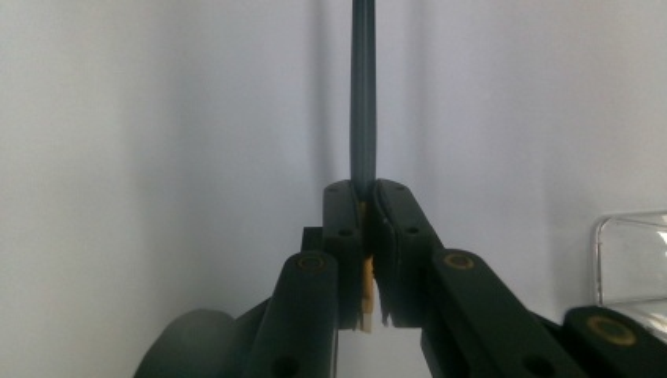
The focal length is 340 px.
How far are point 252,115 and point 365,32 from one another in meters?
0.078

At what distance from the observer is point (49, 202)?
149 millimetres

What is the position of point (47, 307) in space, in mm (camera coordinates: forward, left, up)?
(152, 127, -54)

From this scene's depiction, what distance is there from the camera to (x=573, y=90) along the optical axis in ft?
0.524

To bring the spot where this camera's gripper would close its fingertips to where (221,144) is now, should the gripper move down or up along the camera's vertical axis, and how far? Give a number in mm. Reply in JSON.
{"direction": "up", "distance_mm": 26}

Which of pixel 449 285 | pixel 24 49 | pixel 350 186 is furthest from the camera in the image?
pixel 24 49

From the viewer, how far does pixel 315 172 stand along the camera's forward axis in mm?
155

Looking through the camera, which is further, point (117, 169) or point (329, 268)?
point (117, 169)

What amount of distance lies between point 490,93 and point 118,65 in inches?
6.56

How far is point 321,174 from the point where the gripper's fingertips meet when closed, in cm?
4.7

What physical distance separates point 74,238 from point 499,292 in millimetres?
170

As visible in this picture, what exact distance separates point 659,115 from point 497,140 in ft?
0.265

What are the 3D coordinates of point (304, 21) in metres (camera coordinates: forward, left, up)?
(0.151, 0.013, 0.074)

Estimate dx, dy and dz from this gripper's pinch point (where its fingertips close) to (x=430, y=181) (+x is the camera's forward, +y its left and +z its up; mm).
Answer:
(46, -36, 9)

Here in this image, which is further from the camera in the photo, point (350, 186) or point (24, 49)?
point (24, 49)

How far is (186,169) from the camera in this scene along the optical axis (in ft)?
0.498

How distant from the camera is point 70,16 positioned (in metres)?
0.146

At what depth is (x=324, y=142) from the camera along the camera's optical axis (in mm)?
154

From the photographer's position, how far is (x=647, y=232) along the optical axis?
6.36 inches

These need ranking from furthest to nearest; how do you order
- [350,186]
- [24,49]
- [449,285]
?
[24,49] → [350,186] → [449,285]

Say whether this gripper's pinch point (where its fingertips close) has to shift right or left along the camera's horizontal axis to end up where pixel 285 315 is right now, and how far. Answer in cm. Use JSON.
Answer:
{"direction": "left", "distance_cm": 1.6}

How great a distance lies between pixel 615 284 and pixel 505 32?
129mm

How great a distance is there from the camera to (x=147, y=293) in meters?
0.154

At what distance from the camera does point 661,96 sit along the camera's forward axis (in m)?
0.162

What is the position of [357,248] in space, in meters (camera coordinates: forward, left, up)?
(0.074, -0.005, -0.013)

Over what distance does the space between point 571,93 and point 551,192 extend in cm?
4.8

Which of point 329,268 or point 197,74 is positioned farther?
point 197,74
